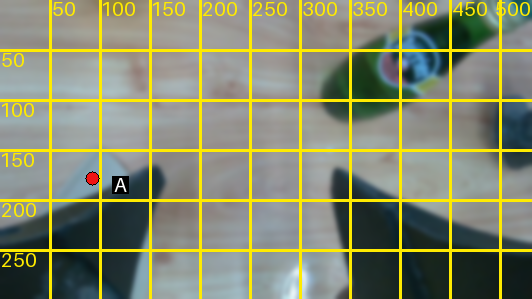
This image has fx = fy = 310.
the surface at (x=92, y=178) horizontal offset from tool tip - Left 5 in
